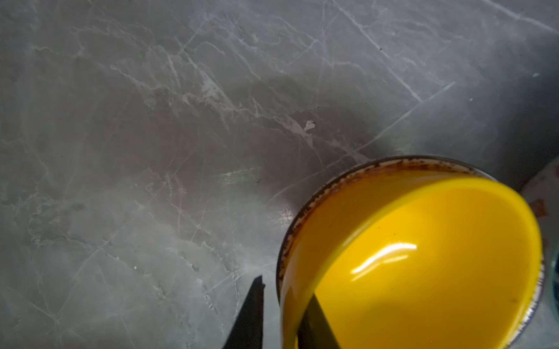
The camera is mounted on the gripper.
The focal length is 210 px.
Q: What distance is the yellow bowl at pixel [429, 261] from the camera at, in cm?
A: 11.9 centimeters
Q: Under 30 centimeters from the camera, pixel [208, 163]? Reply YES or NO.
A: YES
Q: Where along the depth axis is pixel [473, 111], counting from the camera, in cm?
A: 13.4 centimeters
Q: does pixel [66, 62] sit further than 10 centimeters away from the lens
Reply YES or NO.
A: YES
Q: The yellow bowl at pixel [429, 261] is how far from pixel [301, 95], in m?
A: 0.117 meters
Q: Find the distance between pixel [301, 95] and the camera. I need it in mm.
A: 139 millimeters
